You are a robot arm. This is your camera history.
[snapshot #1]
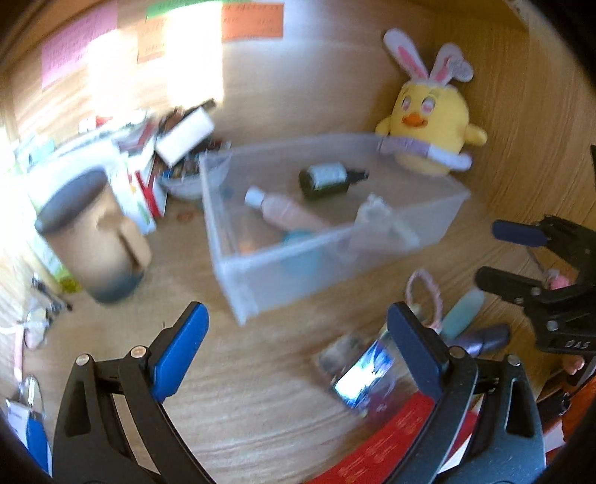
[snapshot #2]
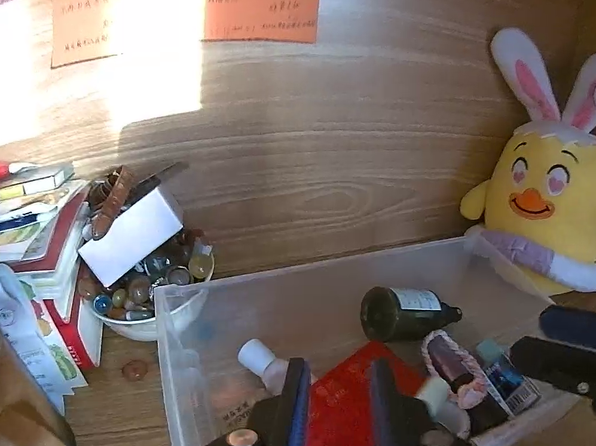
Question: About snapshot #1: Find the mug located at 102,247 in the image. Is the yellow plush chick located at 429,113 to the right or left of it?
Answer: right

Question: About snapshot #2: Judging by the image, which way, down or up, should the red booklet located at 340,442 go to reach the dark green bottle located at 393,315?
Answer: up

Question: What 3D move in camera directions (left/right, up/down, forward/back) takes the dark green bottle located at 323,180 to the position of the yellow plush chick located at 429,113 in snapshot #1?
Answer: right by 17.3 centimeters; up by 12.7 centimeters; forward by 1.1 centimeters

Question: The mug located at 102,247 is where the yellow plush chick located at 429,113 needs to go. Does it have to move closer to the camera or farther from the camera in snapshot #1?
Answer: closer

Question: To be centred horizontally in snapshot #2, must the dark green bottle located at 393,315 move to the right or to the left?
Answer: left

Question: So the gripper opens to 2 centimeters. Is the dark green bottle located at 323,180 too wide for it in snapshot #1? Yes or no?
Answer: yes

